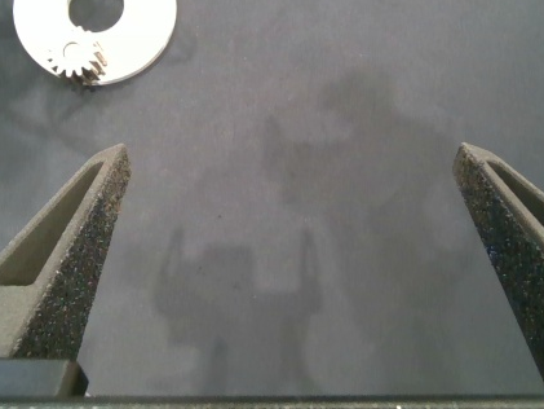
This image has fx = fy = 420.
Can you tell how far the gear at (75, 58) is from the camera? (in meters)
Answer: 0.344
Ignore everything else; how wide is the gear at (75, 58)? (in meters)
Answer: 0.042
